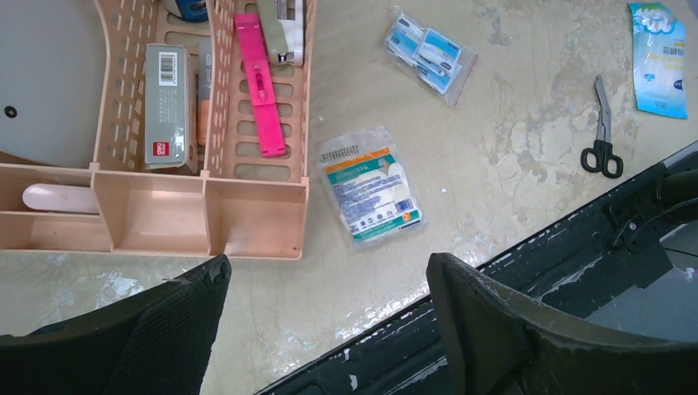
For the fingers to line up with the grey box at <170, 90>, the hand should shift 16 cm left.
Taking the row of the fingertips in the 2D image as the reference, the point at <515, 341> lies below it.
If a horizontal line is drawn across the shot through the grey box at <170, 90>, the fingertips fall below it.
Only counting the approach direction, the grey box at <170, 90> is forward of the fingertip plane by 20 cm.
